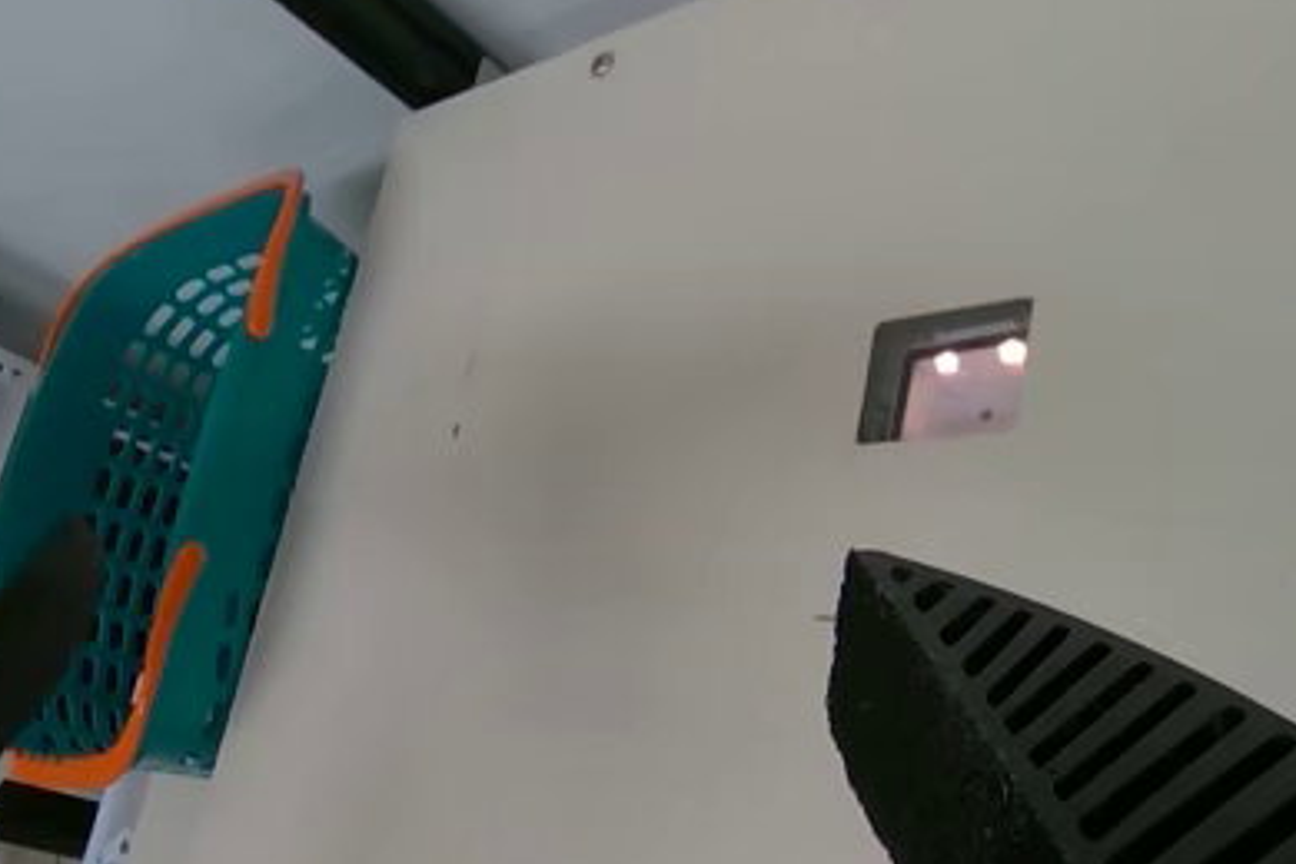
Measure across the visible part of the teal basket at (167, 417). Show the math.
Actual size ≈ 39.4 cm
Opposite edges: (59, 784), (230, 194)
Apparent size = √((230 − 59)² + (784 − 194)²) = 614 px
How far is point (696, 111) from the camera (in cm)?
61.4
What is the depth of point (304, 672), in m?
0.694
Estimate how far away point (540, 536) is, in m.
0.598
